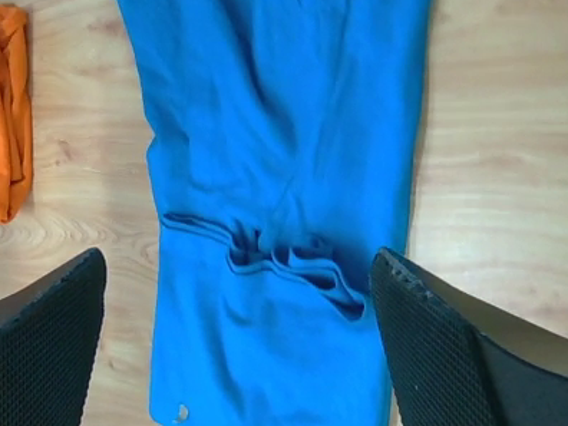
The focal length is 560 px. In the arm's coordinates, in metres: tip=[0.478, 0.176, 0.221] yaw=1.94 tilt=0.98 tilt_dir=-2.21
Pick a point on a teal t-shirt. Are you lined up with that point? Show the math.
Teal t-shirt: pixel (278, 134)
Going straight down, the gripper lands at: (472, 201)
Error right in the image ≈ -0.118 m
Error up in the image ≈ 0.038 m
Image right, in the arm's axes = (cos(yaw), sin(yaw)) = (cos(1.94), sin(1.94)) = (-0.361, 0.933)
Image up, in the arm's axes = (-sin(yaw), cos(yaw)) = (-0.933, -0.361)
Move = error right × image right + error up × image up = -0.118 × (-0.361, 0.933) + 0.038 × (-0.933, -0.361) = (0.007, -0.124) m
Goal = tip + move = (0.478, 0.176) + (0.007, -0.124) = (0.485, 0.052) m
Length of the move = √(0.007² + (-0.124)²) = 0.124 m
Lined up (within 0.02 m)? 0.124 ≥ 0.02, so no
